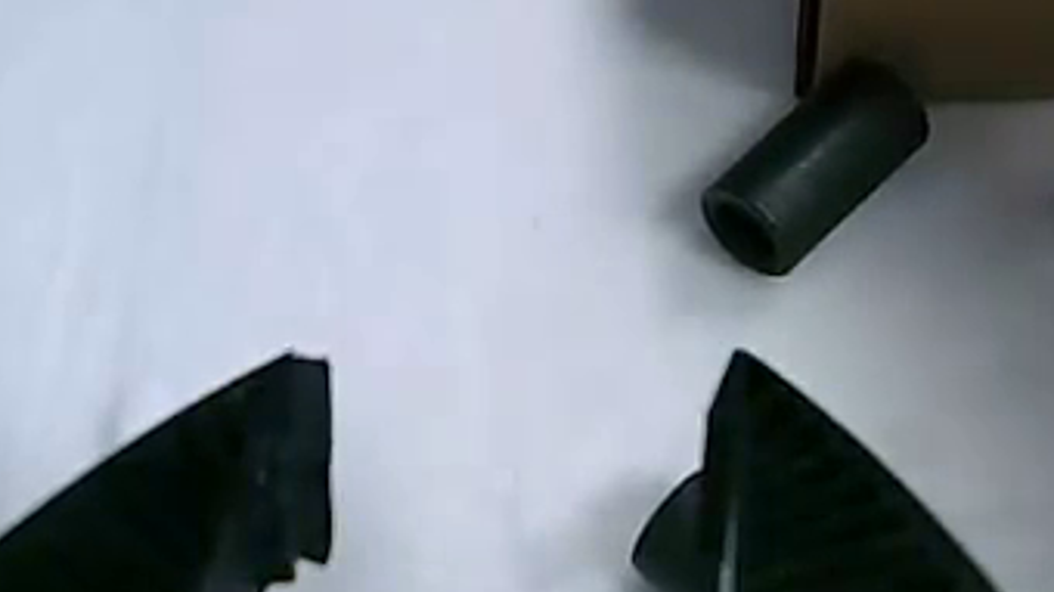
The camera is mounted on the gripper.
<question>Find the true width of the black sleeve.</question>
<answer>Approximately 1.7 cm.</answer>
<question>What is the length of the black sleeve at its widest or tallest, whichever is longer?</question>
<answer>Approximately 3.8 cm.</answer>
